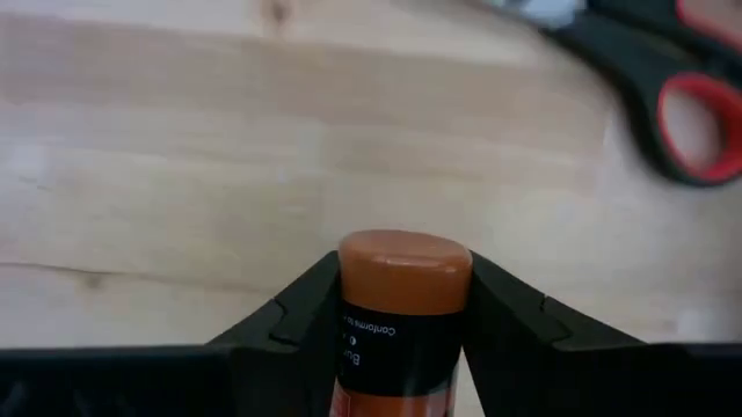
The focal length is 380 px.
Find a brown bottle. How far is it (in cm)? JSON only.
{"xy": [404, 304], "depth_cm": 8.4}
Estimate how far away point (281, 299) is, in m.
0.07
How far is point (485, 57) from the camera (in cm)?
13.9
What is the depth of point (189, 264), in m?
0.15
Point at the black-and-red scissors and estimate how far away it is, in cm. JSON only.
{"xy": [661, 80], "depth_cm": 13.6}
